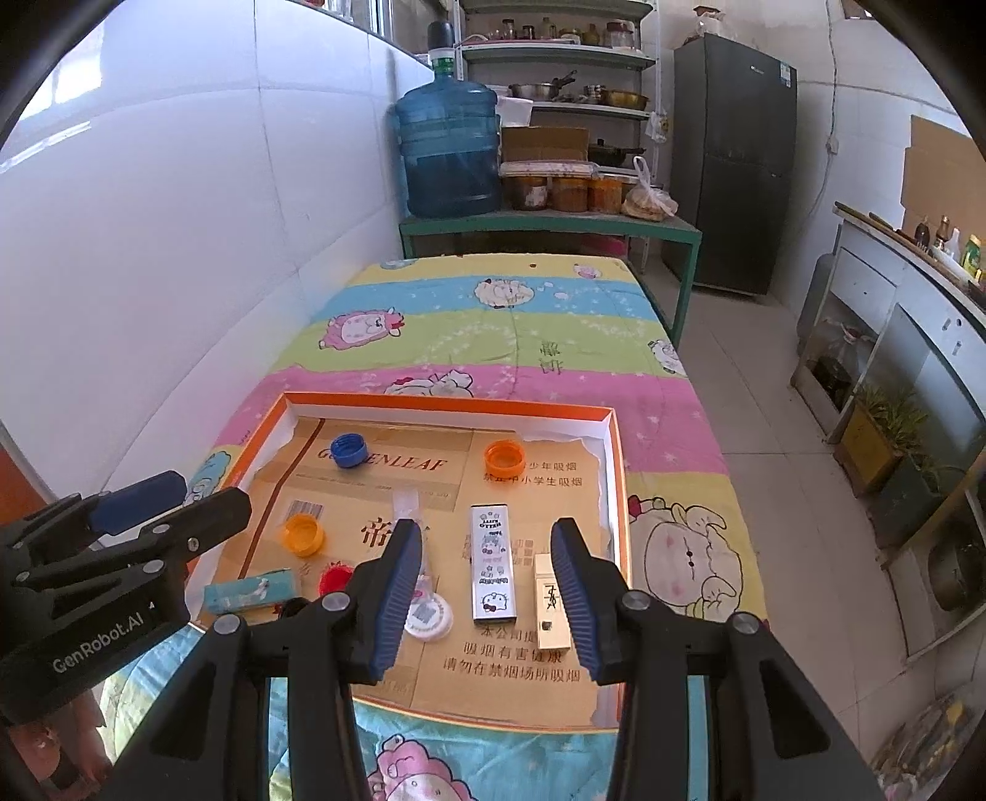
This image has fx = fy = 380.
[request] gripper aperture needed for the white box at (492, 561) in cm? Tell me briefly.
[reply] Approximately 2.5cm.
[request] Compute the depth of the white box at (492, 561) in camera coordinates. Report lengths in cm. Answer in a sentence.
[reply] I'd say 22.3cm.
